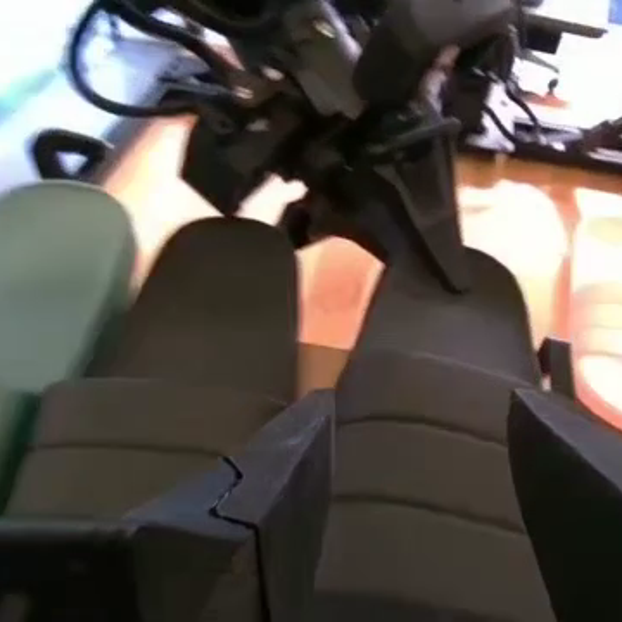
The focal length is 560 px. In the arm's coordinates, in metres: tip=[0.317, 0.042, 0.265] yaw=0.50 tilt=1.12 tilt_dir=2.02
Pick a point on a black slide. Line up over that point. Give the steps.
Black slide: at (425, 507)
Spot straight below the gripper: (391, 542)
Gap right in the picture ≈ 0.010 m
Gap up in the picture ≈ 0.010 m
Picture right, in the arm's axes = (cos(yaw), sin(yaw)) = (cos(0.50), sin(0.50)) = (0.878, 0.479)
Picture up, in the arm's axes = (-sin(yaw), cos(yaw)) = (-0.479, 0.878)
Move = gap right × picture right + gap up × picture up = 0.010 × (0.878, 0.479) + 0.010 × (-0.479, 0.878) = (0.004, 0.014) m
New position = tip + move = (0.317, 0.042) + (0.004, 0.014) = (0.321, 0.056) m
Distance to move = √(0.004² + 0.014²) = 0.015 m
Lined up before the move (within 0.02 m)? 0.015 < 0.02, so yes
